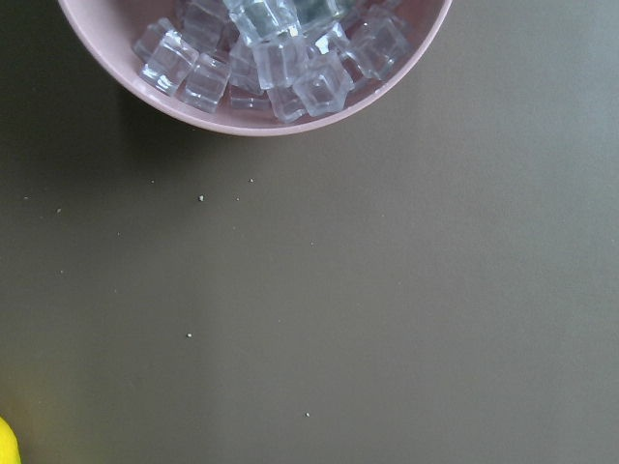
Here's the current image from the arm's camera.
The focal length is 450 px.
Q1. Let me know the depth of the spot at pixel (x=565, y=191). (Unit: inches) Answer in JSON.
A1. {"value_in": 13.0}

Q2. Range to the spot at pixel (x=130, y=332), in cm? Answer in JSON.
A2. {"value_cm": 32.5}

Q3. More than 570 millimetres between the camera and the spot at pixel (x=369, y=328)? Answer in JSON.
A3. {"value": false}

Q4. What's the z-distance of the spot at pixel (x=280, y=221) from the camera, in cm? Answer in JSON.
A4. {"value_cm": 32.2}

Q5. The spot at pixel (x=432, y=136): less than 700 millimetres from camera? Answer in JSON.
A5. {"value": true}

